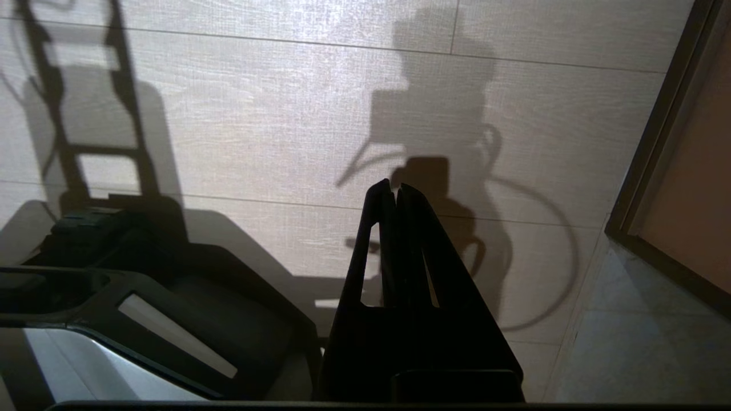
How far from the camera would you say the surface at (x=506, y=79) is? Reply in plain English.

The depth at the surface at (x=506, y=79) is 42.6 cm.

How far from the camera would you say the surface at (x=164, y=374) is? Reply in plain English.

The depth at the surface at (x=164, y=374) is 28.6 cm.

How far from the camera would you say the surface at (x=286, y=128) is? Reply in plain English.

The depth at the surface at (x=286, y=128) is 45.3 cm.

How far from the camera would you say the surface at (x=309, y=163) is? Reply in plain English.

The depth at the surface at (x=309, y=163) is 46.8 cm.

